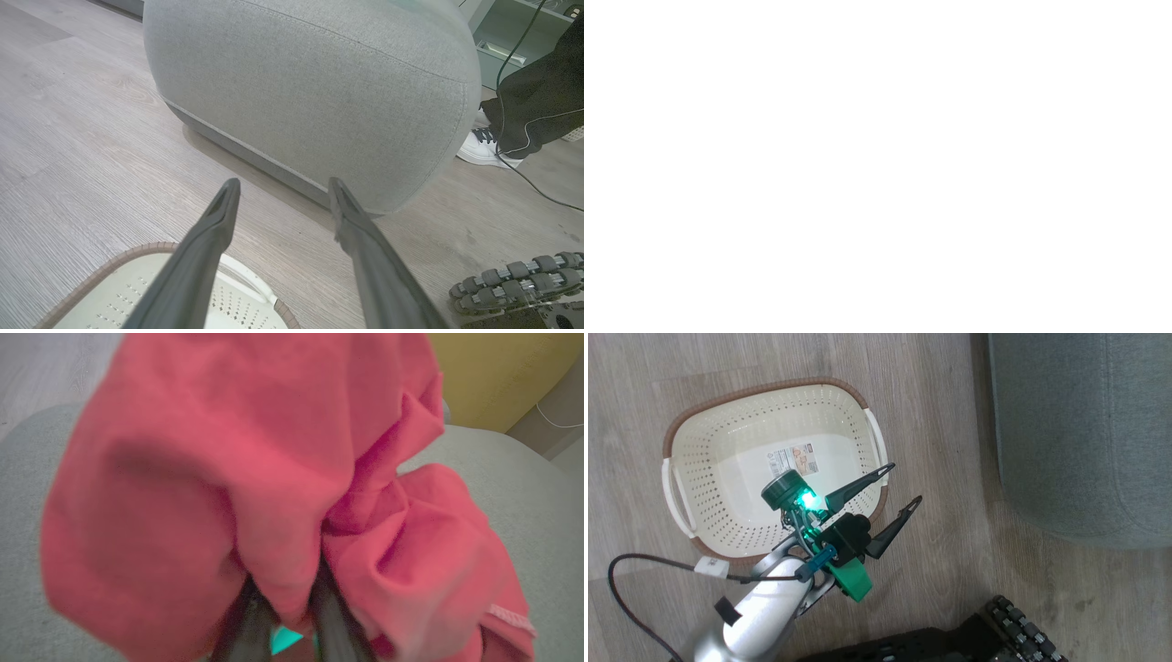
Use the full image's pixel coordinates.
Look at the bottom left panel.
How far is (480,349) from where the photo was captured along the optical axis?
2.096 feet

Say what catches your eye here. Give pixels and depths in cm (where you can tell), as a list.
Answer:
- red garment (228,447)
- grey-green seat (501,484): 34.1 cm

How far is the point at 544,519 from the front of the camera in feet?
1.01

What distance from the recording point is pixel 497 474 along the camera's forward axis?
14.19 inches

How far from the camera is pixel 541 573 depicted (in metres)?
0.22

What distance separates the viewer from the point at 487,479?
0.34m

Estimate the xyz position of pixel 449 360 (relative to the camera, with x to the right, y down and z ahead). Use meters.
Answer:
(0.509, -0.442, 0.710)

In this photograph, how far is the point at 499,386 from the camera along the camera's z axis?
63.8 centimetres

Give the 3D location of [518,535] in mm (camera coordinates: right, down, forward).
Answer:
(268, 44, 259)

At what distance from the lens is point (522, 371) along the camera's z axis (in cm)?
59.9

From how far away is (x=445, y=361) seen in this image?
2.325 feet
